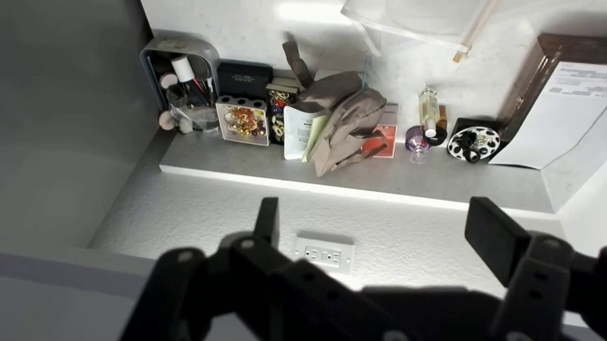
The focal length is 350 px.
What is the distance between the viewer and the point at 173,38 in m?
0.709

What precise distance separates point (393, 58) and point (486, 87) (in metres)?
0.188

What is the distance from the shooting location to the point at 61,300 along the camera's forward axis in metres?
0.276

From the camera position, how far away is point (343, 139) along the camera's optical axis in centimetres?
63.2

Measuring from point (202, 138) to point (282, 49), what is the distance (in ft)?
0.985

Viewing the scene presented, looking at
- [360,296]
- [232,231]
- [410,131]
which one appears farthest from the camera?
[410,131]

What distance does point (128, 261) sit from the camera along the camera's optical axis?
32.0 centimetres

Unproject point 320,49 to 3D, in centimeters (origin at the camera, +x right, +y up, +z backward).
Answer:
(2.8, 23.6, -67.1)

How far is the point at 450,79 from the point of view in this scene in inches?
26.24

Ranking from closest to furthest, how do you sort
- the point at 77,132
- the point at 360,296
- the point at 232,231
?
the point at 360,296, the point at 77,132, the point at 232,231

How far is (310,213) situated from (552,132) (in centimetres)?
47.4

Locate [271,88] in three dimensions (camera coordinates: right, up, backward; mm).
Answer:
(-71, 168, -708)

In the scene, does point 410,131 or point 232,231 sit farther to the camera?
point 410,131

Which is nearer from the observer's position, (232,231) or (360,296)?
(360,296)

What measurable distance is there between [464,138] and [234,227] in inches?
20.16

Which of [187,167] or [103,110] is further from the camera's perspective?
[187,167]

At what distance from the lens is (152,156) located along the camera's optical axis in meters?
0.805

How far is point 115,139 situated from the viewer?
678 mm

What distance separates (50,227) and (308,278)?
611 millimetres

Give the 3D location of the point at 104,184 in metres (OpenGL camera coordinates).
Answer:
(-0.385, -0.026, -0.666)

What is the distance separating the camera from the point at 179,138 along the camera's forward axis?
84.1cm

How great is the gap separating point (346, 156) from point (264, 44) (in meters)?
0.274

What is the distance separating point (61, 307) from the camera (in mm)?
272
